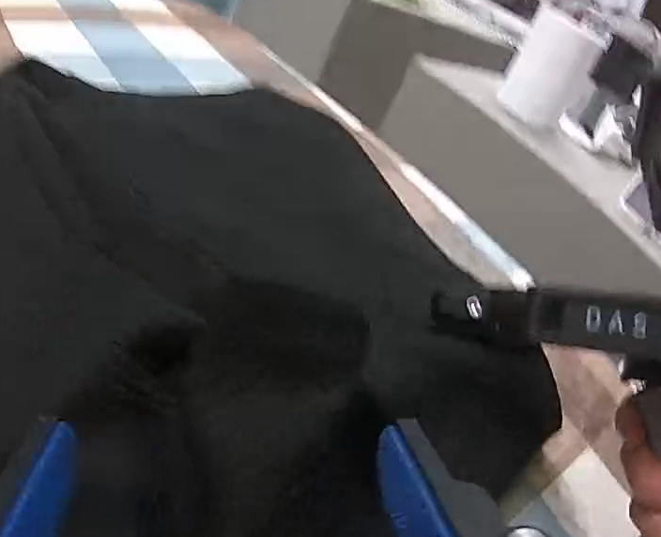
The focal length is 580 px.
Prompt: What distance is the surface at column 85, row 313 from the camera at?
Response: 9.7in

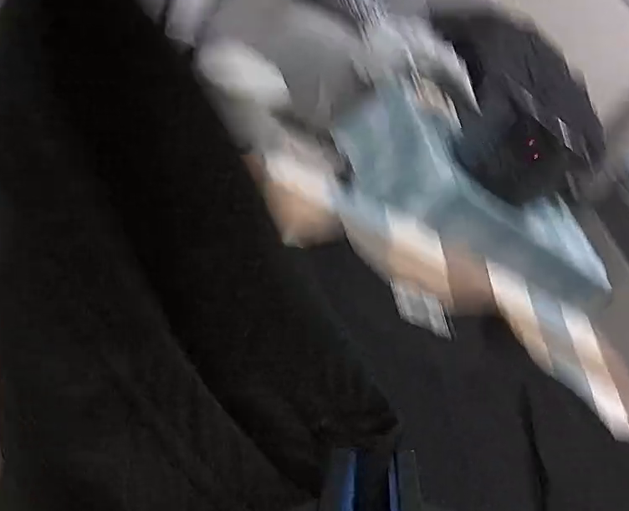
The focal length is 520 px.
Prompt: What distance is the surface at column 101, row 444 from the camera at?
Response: 8.4in

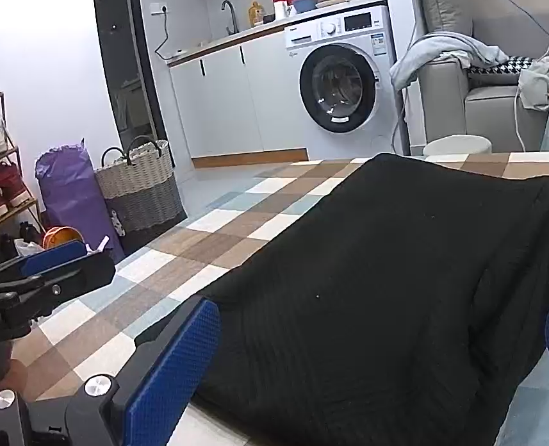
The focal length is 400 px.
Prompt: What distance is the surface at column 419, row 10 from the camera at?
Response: 74.1in

